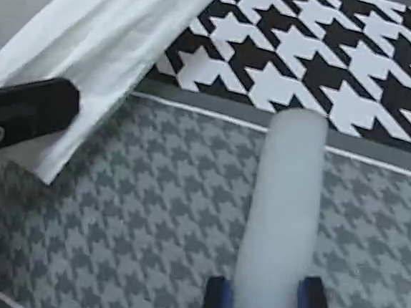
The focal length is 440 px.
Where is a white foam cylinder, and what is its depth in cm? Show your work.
Pixel: (280, 207)
Edge pixels: (237, 260), (310, 267)
Size in the image = sqrt((310 - 237)**2 + (267 - 260)**2) = 73 px
True size ~ 2.2 cm
Distance = focal length * true size / size in the image = 440 * 2.2 / 73 = 13.3 cm
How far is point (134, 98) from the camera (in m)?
0.186
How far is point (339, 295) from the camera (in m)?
0.130
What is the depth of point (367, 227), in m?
0.145
